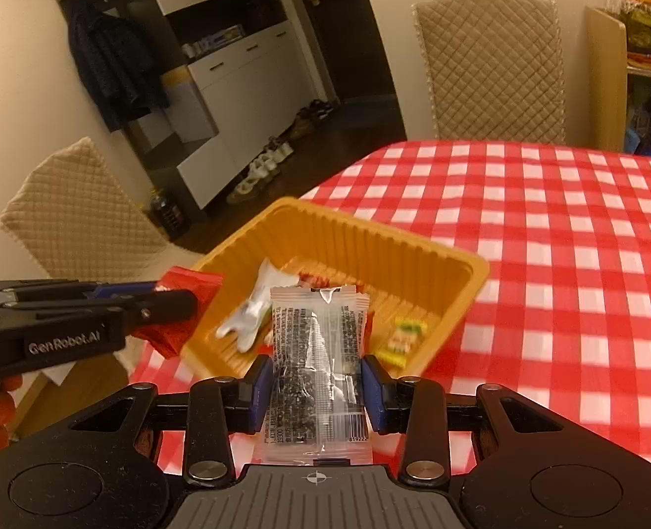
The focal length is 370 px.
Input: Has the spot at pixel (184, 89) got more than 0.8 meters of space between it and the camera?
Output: Yes
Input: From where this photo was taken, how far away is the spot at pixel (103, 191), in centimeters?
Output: 106.6
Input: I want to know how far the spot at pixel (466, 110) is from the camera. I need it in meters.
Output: 0.994
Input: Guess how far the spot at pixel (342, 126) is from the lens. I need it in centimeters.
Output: 269.7
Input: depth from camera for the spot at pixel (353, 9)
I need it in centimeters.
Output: 241.6
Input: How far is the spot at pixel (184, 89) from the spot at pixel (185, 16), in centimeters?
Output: 52.4
